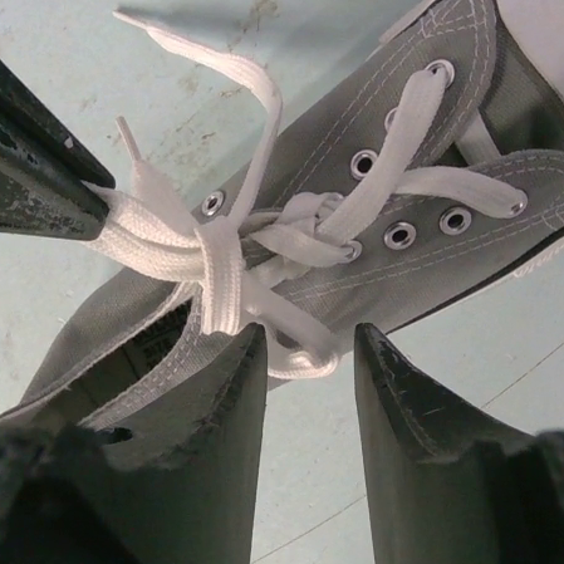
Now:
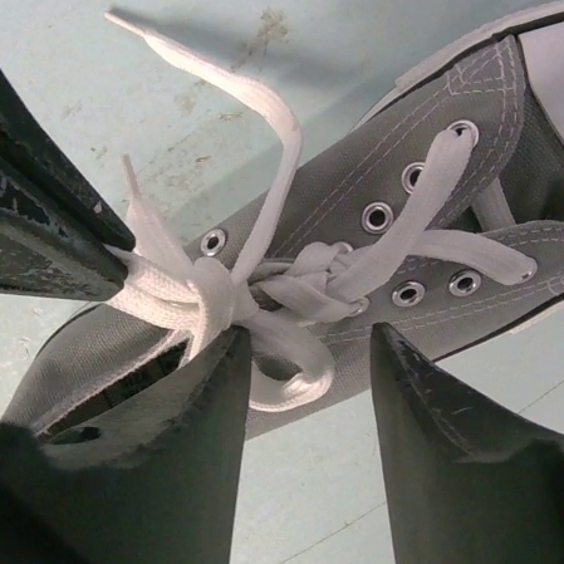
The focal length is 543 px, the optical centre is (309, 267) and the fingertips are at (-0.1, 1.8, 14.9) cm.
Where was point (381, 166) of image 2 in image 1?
[364, 114]
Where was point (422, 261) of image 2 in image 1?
[408, 200]
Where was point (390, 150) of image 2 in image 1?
[371, 97]
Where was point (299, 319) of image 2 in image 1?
[293, 267]
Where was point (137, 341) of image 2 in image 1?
[147, 301]
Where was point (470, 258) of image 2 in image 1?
[455, 192]
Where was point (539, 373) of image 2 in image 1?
[556, 319]
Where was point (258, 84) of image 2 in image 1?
[242, 59]
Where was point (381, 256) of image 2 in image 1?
[366, 197]
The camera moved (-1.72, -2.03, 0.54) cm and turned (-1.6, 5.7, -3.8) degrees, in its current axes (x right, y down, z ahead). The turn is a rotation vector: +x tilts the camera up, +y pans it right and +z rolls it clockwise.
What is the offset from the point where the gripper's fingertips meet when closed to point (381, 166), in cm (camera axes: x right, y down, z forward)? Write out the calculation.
Same point in image 1: (364, 114)
Lens distortion: small
Corrected for the turn = (364, 114) rotated by (1.6, -5.7, 3.8) degrees = (321, 101)
Parallax in y = 101 - 166 = -65 px
Pixels from centre = 101 - 267 = -166 px
Depth = (focal length * move down - pixels from centre * move ahead) / parallax = (543 * (-2.03) - (-166) * 0.54) / (-65) = (-1102.29 - (-89.64)) / (-65) = -1012.65 / (-65) = 15.6 cm
Right of the camera = (x - centre x) * depth / focal length = (381 - 309) * 15.6 / 543 = 2.1 cm
Down from the camera = (y - centre y) * depth / focal length = (166 - 267) * 15.6 / 543 = -2.9 cm
From the fingertips = (right, down, depth) - fingertips = (2.1, -2.9, 15.6) - (-0.1, 1.8, 14.9) = (2.2, -4.7, 0.7) cm
Between the fingers? no
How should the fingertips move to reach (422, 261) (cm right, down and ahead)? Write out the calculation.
Same point in image 1: (408, 200)
Lens distortion: small
Corrected for the turn = (408, 200) rotated by (1.6, -5.7, 3.8) degrees = (358, 190)
Parallax in y = 190 - 261 = -71 px
Pixels from centre = 190 - 267 = -77 px
Depth = (focal length * move down - pixels from centre * move ahead) / parallax = (543 * (-2.03) - (-77) * 0.54) / (-71) = (-1102.29 - (-41.58)) / (-71) = -1060.71 / (-71) = 14.9 cm
Right of the camera = (x - centre x) * depth / focal length = (422 - 309) * 14.9 / 543 = 3.1 cm
Down from the camera = (y - centre y) * depth / focal length = (261 - 267) * 14.9 / 543 = -0.2 cm
From the fingertips = (right, down, depth) - fingertips = (3.1, -0.2, 14.9) - (-0.1, 1.8, 14.9) = (3.2, -2.0, 0.0) cm
Between the fingers? maybe
